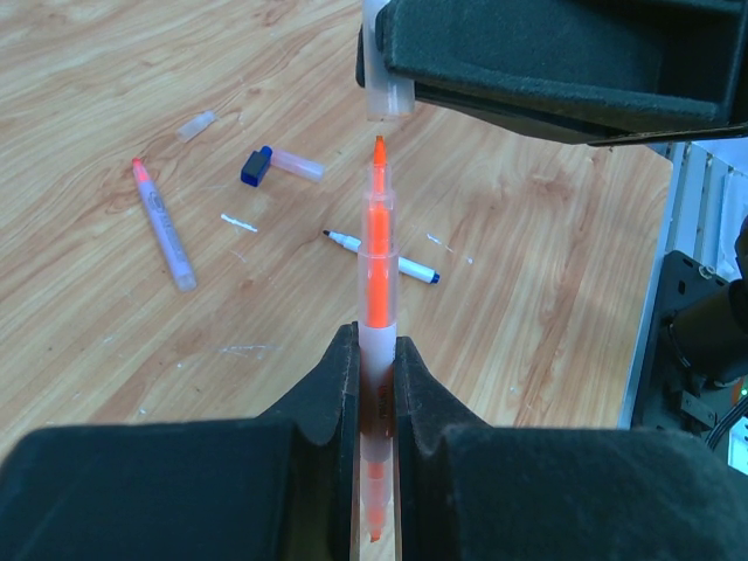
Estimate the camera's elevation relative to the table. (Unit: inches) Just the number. 10.3
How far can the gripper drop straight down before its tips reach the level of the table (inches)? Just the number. 5.1
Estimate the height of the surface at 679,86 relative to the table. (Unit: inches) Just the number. 8.5
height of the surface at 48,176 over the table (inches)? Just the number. 0.0
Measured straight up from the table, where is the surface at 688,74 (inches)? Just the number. 8.6
